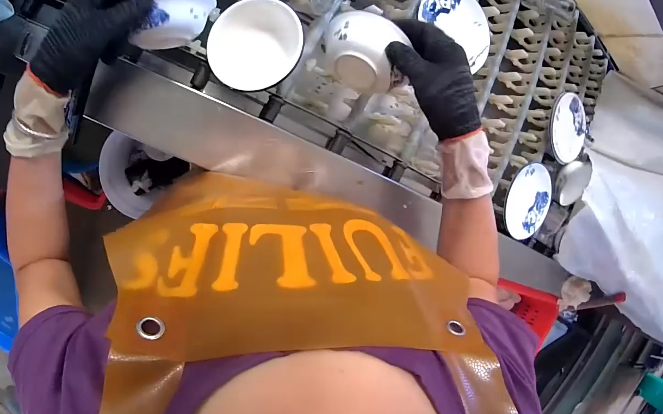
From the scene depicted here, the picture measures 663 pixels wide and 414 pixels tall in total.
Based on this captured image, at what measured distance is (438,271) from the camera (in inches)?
10.14

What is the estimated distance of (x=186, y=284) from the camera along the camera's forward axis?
0.188 meters

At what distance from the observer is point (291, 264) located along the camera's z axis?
21.1 centimetres

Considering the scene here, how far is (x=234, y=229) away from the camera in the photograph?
226mm

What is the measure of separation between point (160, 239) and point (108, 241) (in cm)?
4.7

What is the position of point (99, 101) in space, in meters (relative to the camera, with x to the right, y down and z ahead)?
(-0.311, -0.134, 0.352)

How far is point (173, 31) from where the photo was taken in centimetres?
25.6

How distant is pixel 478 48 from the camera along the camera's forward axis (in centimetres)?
46.2

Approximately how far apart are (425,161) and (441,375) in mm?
419

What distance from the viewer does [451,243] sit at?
374mm

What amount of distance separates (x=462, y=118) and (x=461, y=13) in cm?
27.6

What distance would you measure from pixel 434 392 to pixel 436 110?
0.816 ft

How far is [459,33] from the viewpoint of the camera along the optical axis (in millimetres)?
447

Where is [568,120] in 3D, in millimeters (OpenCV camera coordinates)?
(516, -175, 574)

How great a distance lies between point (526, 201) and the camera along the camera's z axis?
0.594m

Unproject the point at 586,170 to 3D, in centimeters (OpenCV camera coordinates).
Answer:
(55.2, -6.4, 56.7)

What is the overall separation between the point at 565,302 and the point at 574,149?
439mm
